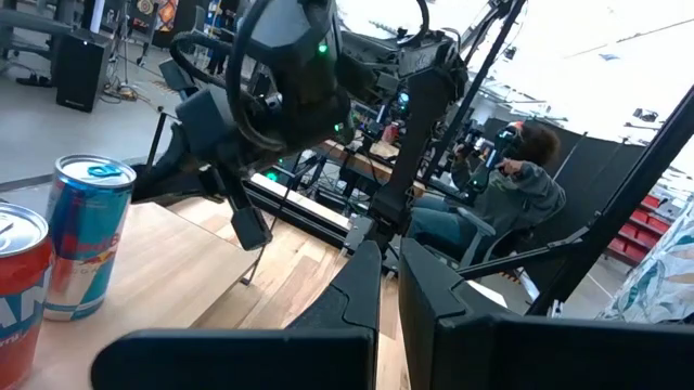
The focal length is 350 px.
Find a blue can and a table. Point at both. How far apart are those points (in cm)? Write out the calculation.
Blue can: pixel (88, 238), depth ≈ 26.5 cm
Table: pixel (163, 265), depth ≈ 41.2 cm
Offset in the image plane ≈ 5.3 cm
Depth offset = 41.2 - 26.5 = 14.7 cm
Straight-line distance = √(offset in the image plane² + depth offset²) = √(5.3² + 14.7²) = 15.6 cm
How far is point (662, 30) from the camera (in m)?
3.879
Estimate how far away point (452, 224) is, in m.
1.983
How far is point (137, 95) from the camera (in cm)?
396.9
